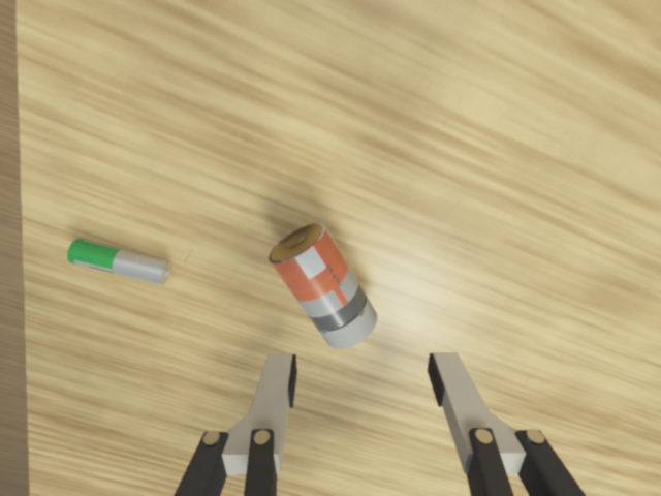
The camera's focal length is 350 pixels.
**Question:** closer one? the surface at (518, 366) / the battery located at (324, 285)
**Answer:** That's the battery located at (324, 285).

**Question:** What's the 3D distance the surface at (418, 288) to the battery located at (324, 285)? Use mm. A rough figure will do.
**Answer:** 66mm or so.

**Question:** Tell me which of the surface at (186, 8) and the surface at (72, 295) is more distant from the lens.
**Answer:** The surface at (72, 295) lies farther out.

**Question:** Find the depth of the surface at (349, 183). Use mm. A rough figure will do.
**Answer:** It's about 176mm away.

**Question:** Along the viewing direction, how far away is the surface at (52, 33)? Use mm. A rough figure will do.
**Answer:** The surface at (52, 33) sits about 149mm away.

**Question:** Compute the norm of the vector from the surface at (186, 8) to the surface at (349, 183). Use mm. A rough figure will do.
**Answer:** 100mm

